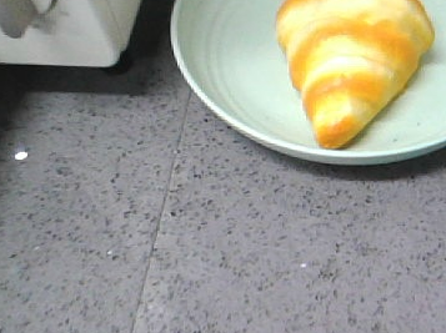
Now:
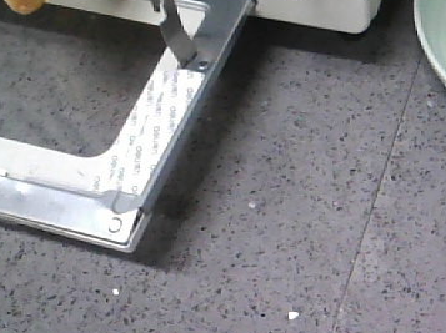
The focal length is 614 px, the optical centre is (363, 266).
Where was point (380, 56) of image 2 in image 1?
[149, 87]
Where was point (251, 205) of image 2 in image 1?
[12, 270]
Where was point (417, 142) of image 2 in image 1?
[197, 172]
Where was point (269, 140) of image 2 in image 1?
[29, 194]
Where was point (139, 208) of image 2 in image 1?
out of view
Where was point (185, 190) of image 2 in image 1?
out of view
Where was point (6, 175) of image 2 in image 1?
out of view
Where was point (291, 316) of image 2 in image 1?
out of view
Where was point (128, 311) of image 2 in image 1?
out of view
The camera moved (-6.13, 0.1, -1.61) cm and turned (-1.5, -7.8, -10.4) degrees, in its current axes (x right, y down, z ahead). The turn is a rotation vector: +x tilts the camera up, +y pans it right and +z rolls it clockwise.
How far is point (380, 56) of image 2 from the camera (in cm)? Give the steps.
In image 1: (149, 87)
Lens distortion: small
Without the rotation = (149, 87) rotated by (1.5, 7.8, 10.4) degrees = (273, 48)
Disparity in x = 273 - 380 = -107 px
Pixels from centre = 273 - 363 = -90 px
Depth = (focal length × move right - pixels from centre × move ahead) / disparity = (614 × (-6.13) - (-90) × (-1.61)) / (-107) = (-3763.82 - 144.9) / (-107) = -3908.72 / (-107) = 36.5 cm
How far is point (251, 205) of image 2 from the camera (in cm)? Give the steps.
In image 1: (12, 270)
Lens distortion: small
Without the rotation = (12, 270) rotated by (1.5, 7.8, 10.4) degrees = (121, 202)
Disparity in x = 121 - 251 = -130 px
Pixels from centre = 121 - 363 = -242 px
Depth = (focal length × move right - pixels from centre × move ahead) / disparity = (614 × (-6.13) - (-242) × (-1.61)) / (-130) = (-3763.82 - 389.62) / (-130) = -4153.44 / (-130) = 31.9 cm
